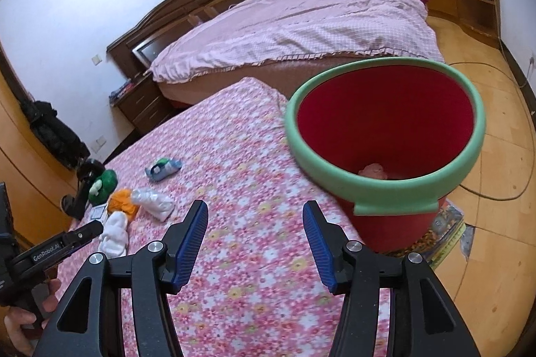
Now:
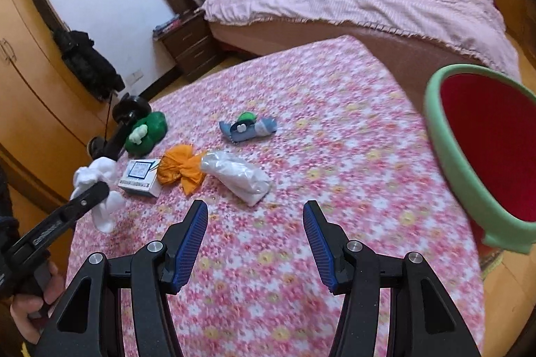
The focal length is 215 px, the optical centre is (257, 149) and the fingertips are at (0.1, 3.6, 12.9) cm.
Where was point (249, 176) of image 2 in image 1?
[154, 199]
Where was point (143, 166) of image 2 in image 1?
[100, 210]
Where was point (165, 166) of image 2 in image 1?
[111, 205]
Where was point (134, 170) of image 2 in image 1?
[94, 213]
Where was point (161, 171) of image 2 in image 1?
[109, 209]
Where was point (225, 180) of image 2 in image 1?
[145, 207]
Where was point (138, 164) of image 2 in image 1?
[97, 209]
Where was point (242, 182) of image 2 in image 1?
[152, 204]
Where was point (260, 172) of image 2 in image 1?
[163, 196]
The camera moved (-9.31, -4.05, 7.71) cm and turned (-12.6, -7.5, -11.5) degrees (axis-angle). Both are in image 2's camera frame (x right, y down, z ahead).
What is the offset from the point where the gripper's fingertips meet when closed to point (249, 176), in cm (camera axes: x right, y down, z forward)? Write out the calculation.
In image 1: (154, 199)
Lens distortion: too large to triangulate
Depth by eye ≈ 18.6 cm
Right of the camera = (x - centre x) * depth / focal length = (249 - 257) * 18.6 / 215 = -0.7 cm
Down from the camera = (y - centre y) * depth / focal length = (176 - 149) * 18.6 / 215 = 2.3 cm
From the fingertips = (right, down, depth) - fingertips = (-0.7, 2.3, 18.6) - (0.1, 3.6, 12.9) = (-0.8, -1.3, 5.7) cm
Between the fingers? no
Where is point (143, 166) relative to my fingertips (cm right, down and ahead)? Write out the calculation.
In image 1: (100, 210)
Lens distortion: too large to triangulate
Depth by eye ≈ 27.3 cm
Right of the camera ≈ -16.2 cm
Down from the camera ≈ 2.5 cm
From the fingertips = (right, down, depth) - fingertips = (-16.2, 2.5, 27.3) - (0.1, 3.6, 12.9) = (-16.3, -1.1, 14.4) cm
Between the fingers? no
